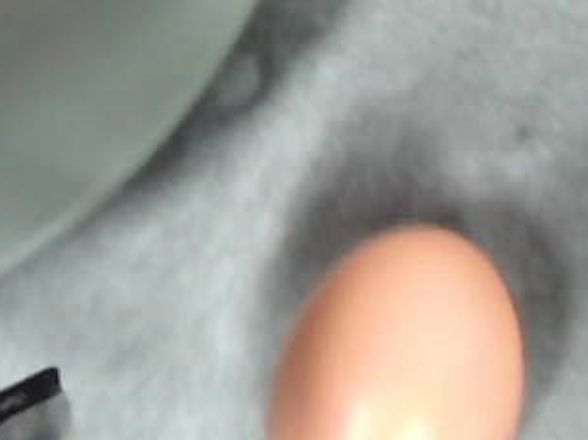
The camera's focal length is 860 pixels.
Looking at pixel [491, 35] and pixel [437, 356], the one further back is pixel [491, 35].
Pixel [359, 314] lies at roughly 14.4 cm from the camera.
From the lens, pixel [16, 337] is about 19.3 cm away.
